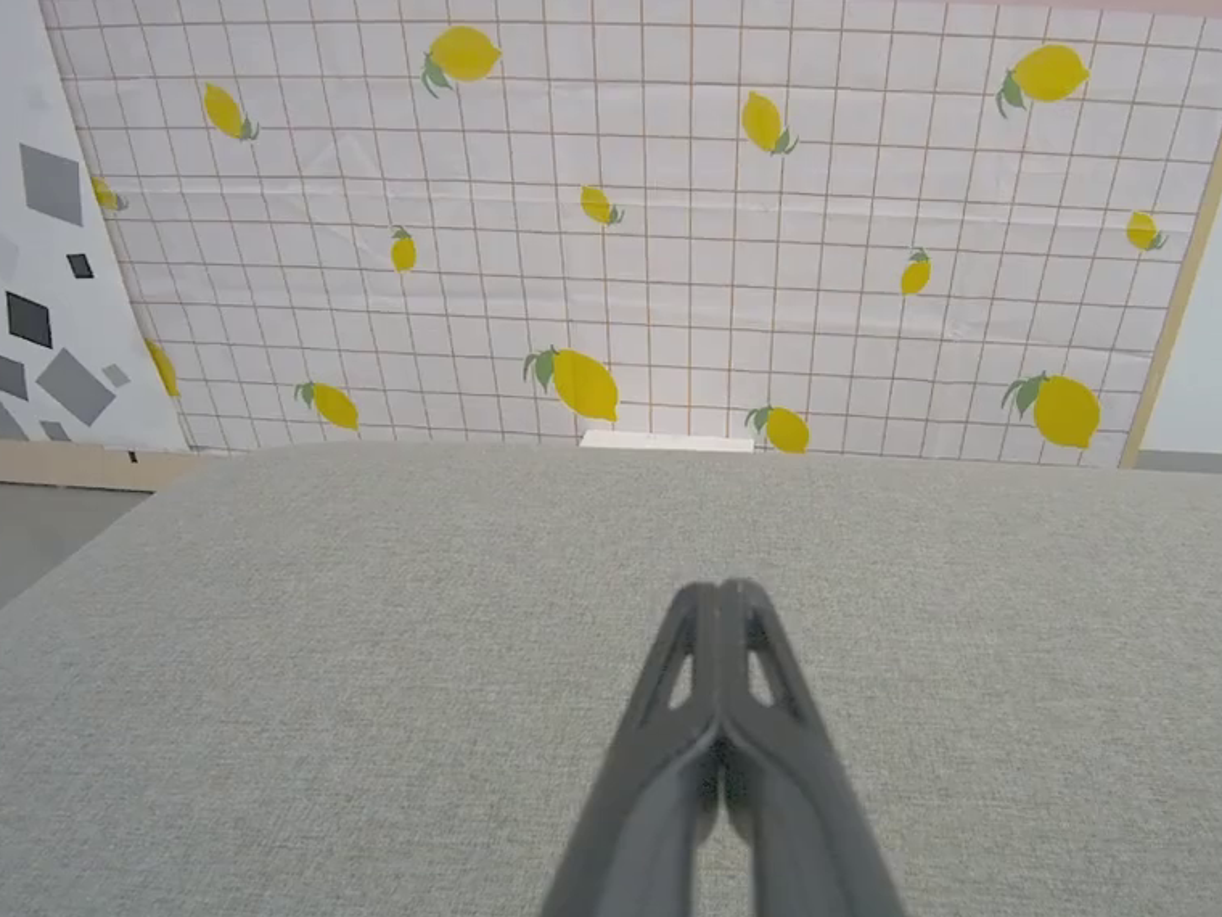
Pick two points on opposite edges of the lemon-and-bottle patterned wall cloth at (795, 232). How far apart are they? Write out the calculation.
Actual size: about 124.3 cm
Endpoints: (113, 232), (1192, 232)
Apparent size = 1192 - 113 = 1079 px
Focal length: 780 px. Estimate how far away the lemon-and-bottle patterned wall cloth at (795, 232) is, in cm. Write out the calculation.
Depth = focal length * actual size / apparent size = 780 * 124.3 / 1079 = 89.9 cm
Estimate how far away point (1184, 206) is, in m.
0.817
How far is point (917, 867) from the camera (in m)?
0.228
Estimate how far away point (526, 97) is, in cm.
81.2
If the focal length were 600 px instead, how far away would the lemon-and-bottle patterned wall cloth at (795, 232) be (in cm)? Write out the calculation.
Depth = focal length * actual size / apparent size = 600 * 124.3 / 1079 = 69.1 cm
